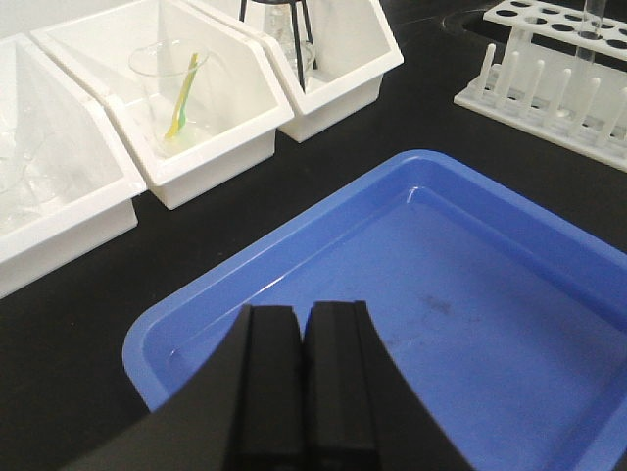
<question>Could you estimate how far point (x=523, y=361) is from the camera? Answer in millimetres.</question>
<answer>Point (x=523, y=361) sits about 343 mm away.</answer>
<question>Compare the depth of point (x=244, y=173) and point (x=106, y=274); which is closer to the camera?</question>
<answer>Point (x=106, y=274).</answer>
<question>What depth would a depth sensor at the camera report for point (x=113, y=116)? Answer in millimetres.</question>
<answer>Depth: 402 mm.</answer>
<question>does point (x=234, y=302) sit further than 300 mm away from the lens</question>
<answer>yes</answer>
